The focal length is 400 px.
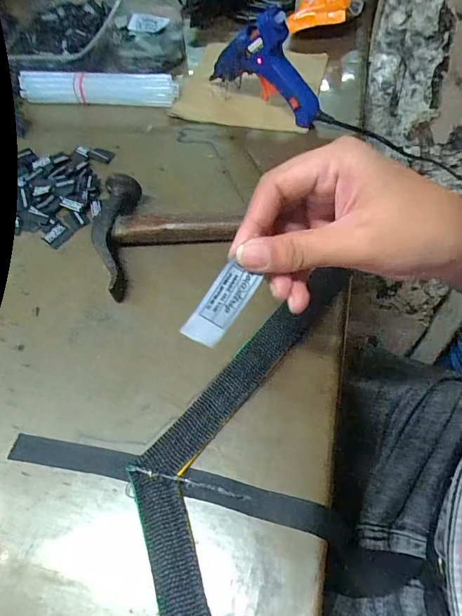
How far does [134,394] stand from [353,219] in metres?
0.188

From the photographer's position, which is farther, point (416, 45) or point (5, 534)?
point (416, 45)

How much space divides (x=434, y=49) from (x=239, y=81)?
0.203 metres

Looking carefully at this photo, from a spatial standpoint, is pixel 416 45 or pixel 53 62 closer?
pixel 416 45

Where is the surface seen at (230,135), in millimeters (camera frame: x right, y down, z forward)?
(0, -189, 435)

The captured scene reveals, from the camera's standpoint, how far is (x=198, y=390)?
283 millimetres

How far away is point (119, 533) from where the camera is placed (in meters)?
0.239

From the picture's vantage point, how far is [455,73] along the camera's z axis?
1.313ft

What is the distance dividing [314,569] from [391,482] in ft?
0.531

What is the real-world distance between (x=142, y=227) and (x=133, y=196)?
0.046m

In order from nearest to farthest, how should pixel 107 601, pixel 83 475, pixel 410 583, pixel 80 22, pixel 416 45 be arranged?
pixel 107 601
pixel 83 475
pixel 410 583
pixel 416 45
pixel 80 22

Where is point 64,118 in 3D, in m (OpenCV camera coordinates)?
(-0.200, -0.227, 0.480)

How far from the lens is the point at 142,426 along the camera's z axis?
272mm

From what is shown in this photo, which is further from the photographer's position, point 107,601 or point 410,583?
point 410,583

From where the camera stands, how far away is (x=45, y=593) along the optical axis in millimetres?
224

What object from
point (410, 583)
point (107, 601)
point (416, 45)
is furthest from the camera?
point (416, 45)

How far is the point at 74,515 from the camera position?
245 millimetres

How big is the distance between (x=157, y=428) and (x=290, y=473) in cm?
9.2

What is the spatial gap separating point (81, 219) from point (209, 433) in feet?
0.782

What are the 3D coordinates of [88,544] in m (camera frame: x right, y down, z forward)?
(-0.084, 0.140, 0.236)

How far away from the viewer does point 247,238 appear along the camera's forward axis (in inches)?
7.79

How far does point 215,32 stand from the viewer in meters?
0.584

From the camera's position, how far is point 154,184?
1.324 ft
